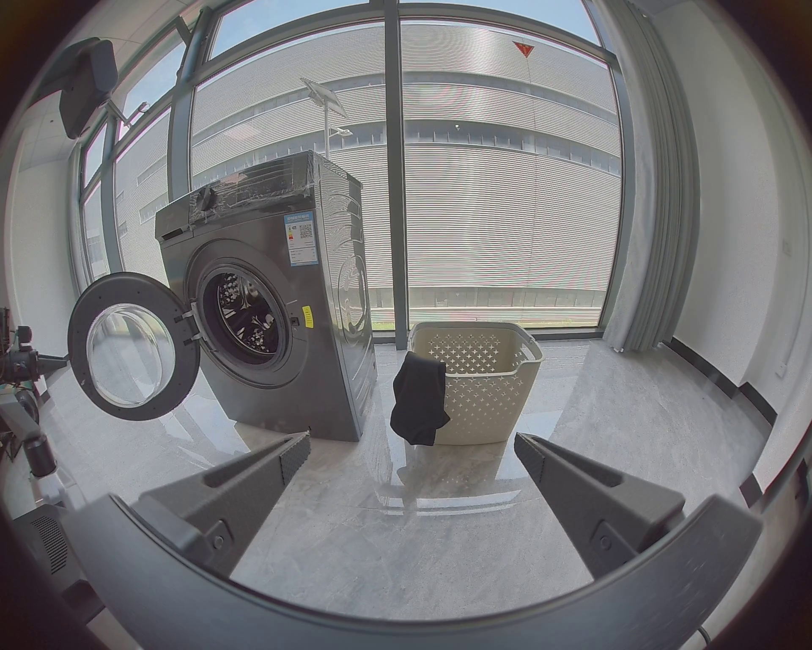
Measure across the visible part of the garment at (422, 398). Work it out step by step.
Real size ≈ 13.1 cm
Opposite edges: (394, 397), (444, 400)
Size in the image = √((444 − 394)² + (400 − 397)²) = 50 px
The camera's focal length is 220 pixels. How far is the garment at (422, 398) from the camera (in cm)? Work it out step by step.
Distance from the camera = focal length × real size / size in the image = 220 × 13.1 / 50 = 57.6 cm
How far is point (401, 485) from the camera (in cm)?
55.7
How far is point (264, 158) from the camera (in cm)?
91.8
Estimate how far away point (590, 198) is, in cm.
96.0
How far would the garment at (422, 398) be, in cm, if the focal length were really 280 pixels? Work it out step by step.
Distance from the camera = focal length × real size / size in the image = 280 × 13.1 / 50 = 73.4 cm
